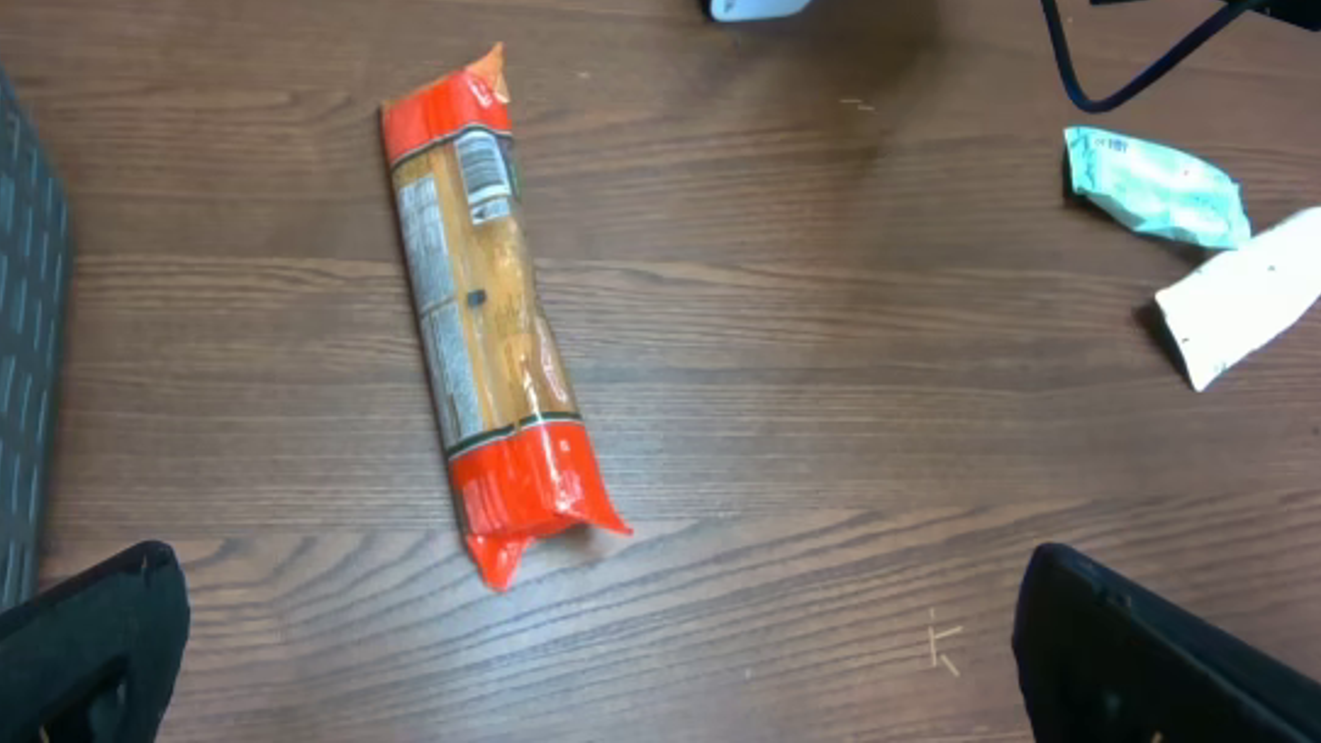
> If this photo were cropped to just its left half, would most of the teal packet at (1151, 183) survive the crop?
no
> Listing the teal packet at (1151, 183) and the barcode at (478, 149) by position from left to right, someone accidentally reversed the order. Which ended up last, the barcode or the teal packet at (1151, 183)?
the barcode
> Which way would you flick the white tube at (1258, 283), left or right from the camera's view, to shrink its gap to the barcode?
left
> Cropping away the upper part of the picture bit by bit, which of the barcode or the white tube is the last to remain?
the white tube
